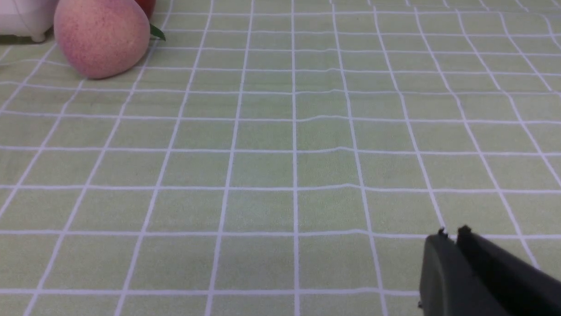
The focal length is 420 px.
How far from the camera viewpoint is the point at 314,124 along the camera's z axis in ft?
1.123

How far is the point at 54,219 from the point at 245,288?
5.35 inches

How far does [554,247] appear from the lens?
254 millimetres

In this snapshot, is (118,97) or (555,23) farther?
(555,23)

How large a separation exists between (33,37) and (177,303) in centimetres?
34.1

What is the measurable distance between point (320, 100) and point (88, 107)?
0.651 ft

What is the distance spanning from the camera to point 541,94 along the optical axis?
0.369m

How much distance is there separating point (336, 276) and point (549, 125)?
9.14 inches

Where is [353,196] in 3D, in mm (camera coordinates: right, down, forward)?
(51, 27, 285)

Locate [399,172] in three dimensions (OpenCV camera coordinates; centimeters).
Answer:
(8.7, 1.1, 30.1)

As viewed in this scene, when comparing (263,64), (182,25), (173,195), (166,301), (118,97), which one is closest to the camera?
(166,301)

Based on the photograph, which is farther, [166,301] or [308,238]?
[308,238]

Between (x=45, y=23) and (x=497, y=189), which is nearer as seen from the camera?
(x=497, y=189)

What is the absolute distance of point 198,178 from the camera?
299 millimetres

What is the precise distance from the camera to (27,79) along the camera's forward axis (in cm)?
39.1

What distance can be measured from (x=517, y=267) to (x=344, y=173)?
21.1 cm

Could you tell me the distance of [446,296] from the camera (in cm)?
8.2

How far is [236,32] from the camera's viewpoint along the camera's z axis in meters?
0.457

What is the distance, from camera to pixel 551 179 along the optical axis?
0.295 metres

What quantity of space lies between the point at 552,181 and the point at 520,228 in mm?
57

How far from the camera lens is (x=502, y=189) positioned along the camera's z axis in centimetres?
28.9

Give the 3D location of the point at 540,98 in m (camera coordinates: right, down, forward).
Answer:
(0.229, -0.052, 0.365)

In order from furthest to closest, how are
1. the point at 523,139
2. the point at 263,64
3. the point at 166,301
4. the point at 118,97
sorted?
the point at 263,64 > the point at 118,97 > the point at 523,139 > the point at 166,301
